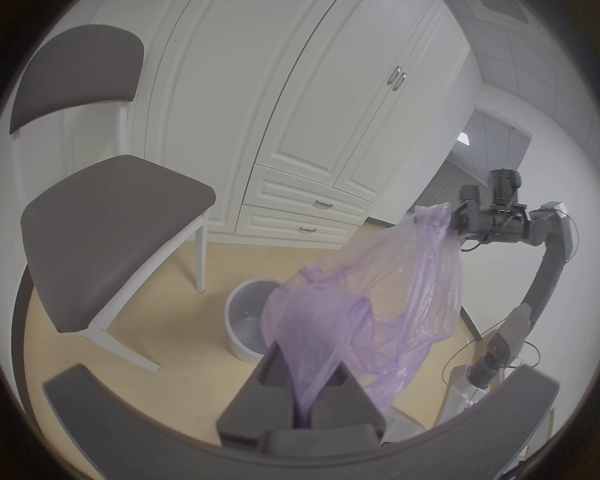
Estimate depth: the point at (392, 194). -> 187.0 centimetres
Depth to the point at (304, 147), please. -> 58.5 centimetres
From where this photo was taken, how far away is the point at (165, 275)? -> 53.6 centimetres
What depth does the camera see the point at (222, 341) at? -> 47.4 centimetres
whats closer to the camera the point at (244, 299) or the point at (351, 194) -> the point at (244, 299)
